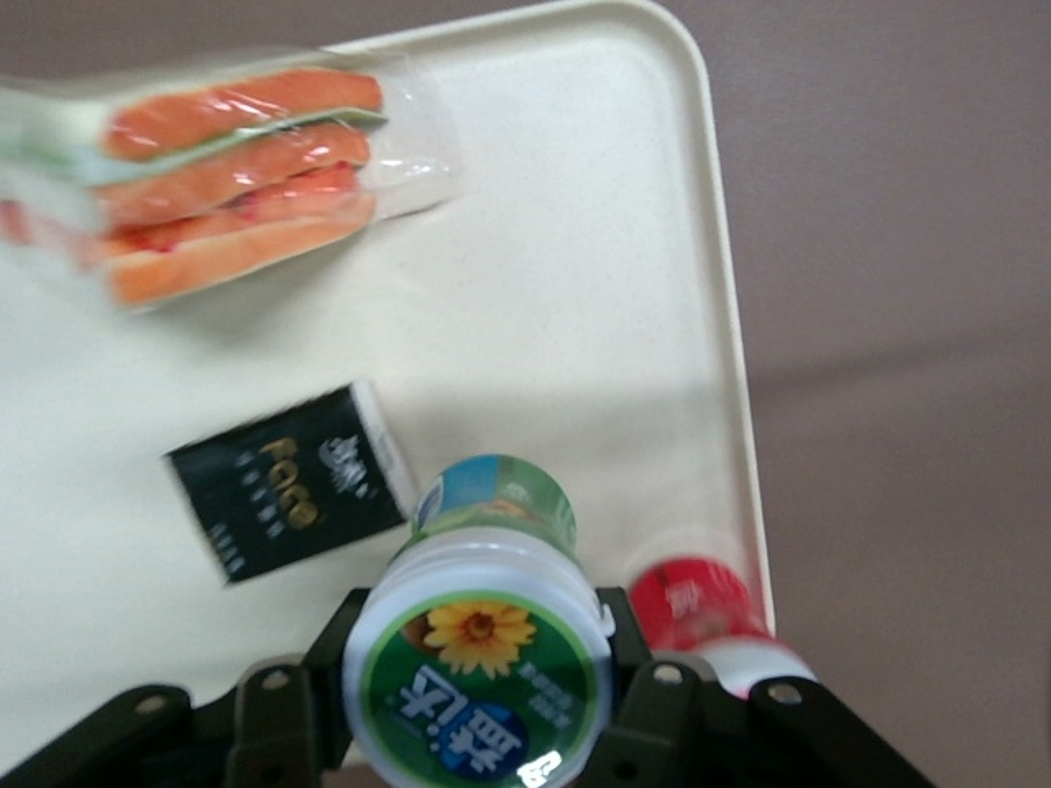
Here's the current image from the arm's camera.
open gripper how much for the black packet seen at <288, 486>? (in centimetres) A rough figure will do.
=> Approximately 7 cm.
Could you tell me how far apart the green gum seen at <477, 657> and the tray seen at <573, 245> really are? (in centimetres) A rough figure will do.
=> roughly 15 cm
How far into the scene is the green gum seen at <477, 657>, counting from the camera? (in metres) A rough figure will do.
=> The green gum seen at <477, 657> sits about 0.12 m away.
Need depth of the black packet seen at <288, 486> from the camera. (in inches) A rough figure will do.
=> The depth is 9 in.
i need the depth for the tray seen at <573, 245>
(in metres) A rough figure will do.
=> 0.23 m.
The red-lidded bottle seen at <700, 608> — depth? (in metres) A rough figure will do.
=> 0.22 m or so.
